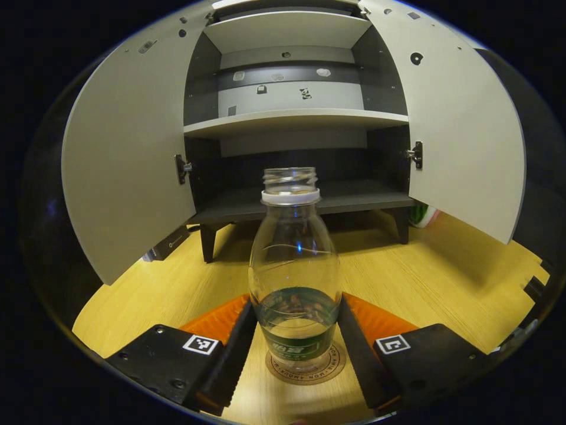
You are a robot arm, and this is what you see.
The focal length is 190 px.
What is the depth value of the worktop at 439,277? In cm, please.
It's 24 centimeters away.

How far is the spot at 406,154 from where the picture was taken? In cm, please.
I'd say 29 centimeters.

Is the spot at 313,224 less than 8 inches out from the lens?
yes

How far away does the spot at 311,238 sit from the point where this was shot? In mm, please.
Looks like 100 millimeters.

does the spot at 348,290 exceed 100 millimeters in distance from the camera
yes

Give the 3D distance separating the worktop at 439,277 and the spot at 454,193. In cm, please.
About 19 centimeters, straight-line.

